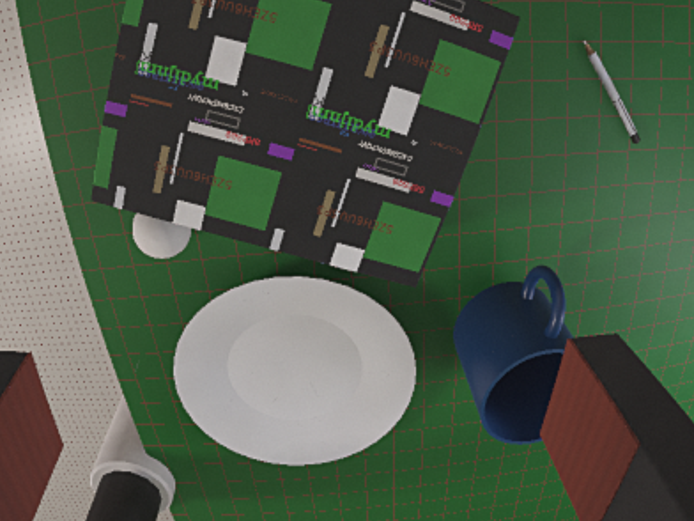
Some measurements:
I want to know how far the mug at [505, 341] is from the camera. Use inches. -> 15.2 in.
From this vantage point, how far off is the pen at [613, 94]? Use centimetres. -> 37.3 cm.
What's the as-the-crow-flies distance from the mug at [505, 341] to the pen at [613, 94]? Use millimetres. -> 198 mm.
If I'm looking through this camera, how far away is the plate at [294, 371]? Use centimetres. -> 46.9 cm.
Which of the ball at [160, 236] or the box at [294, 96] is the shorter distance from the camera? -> The box.
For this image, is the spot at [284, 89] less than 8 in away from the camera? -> Nope.
